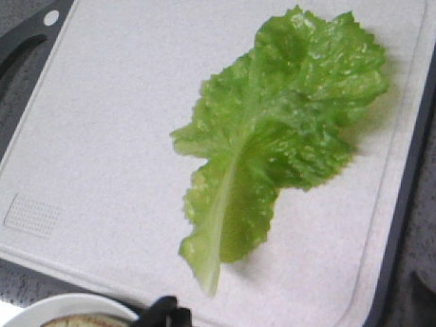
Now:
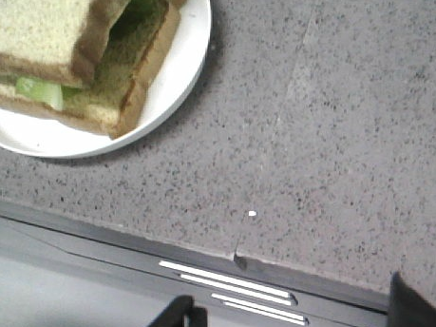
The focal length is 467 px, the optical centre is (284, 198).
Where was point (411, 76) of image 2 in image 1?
out of view
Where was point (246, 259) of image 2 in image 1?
out of view
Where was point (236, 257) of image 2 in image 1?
out of view
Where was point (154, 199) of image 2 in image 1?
out of view
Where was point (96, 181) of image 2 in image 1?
out of view
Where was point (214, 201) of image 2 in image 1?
out of view
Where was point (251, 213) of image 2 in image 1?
out of view
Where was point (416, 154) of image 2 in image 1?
out of view
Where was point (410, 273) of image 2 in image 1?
out of view
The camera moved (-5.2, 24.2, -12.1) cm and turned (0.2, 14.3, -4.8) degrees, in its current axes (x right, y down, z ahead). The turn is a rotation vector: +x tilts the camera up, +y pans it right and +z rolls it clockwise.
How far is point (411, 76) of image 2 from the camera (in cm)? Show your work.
Same point in image 1: out of view, so can't triangulate
Estimated depth ≈ 30.9 cm
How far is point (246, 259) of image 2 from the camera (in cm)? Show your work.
Same point in image 1: out of view, so can't triangulate
Estimated depth ≈ 28.4 cm
